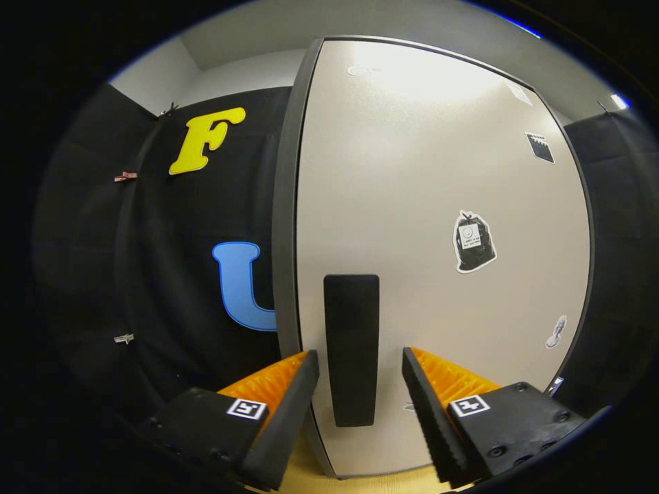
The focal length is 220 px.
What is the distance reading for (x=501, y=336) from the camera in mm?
147

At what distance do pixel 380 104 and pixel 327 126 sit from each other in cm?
5.1

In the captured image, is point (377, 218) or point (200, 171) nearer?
point (377, 218)

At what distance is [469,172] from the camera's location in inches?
5.84

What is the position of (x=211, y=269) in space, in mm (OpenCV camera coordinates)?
(-362, 75, 618)

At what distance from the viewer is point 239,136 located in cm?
65.6

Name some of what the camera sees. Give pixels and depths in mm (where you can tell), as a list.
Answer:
- tall black handle (351, 346)
- shoe cabinet door (423, 206): 147 mm

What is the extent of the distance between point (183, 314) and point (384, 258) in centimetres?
71.5

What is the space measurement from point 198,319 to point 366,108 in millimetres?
738

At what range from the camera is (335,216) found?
154 millimetres

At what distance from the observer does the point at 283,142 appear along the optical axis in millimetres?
162

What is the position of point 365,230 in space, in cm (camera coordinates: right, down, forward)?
(2.4, -1.3, 14.9)

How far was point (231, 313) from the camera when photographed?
23.99 inches

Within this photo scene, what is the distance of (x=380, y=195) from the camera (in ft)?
0.489

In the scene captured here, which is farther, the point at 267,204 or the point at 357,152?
the point at 267,204

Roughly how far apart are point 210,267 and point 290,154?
0.585 m

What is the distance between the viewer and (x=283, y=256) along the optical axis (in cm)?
15.8
